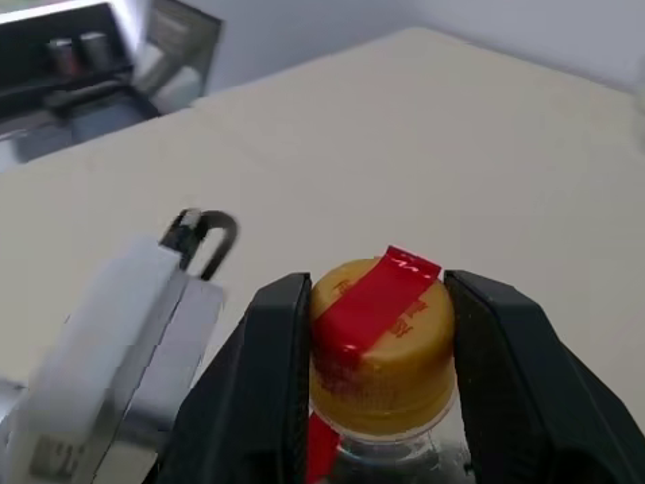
the yellow cap at (381, 352) distance to camera (centimetres): 8.5
the point at (537, 406)-the point at (180, 23) closer to camera: point at (537, 406)
the point at (370, 270) → the point at (448, 364) length (centimetres): 2.2
depth of the point at (387, 410) (centimetres): 9.0
the point at (370, 270) depth from viewpoint (centimetres): 9.8
the point at (417, 375) camera range (centimetres): 8.6
